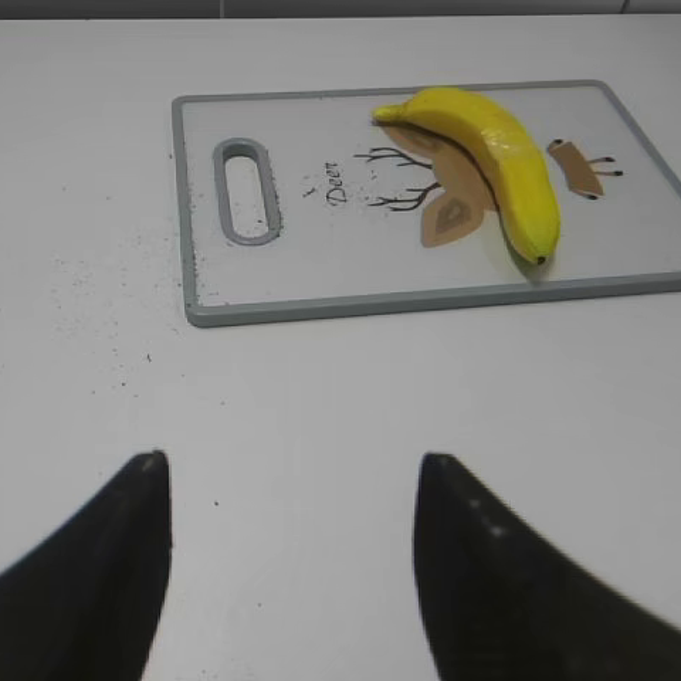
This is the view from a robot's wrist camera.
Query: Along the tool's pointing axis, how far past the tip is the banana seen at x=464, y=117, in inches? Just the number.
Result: 16.2
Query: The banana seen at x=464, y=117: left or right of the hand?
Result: right
